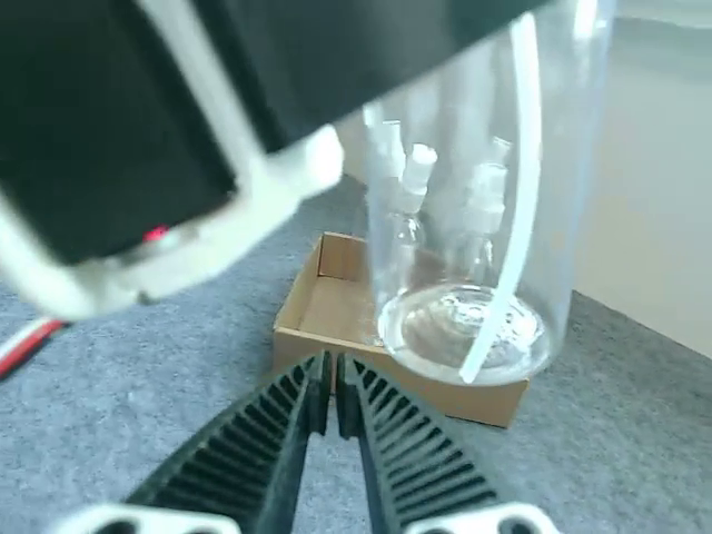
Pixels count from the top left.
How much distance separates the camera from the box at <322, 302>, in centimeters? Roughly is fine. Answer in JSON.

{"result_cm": 40}

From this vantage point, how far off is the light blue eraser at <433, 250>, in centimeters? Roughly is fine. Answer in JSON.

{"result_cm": null}

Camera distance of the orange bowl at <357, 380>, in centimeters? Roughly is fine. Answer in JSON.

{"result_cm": null}

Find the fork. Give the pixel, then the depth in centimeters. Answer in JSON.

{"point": null, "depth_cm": null}

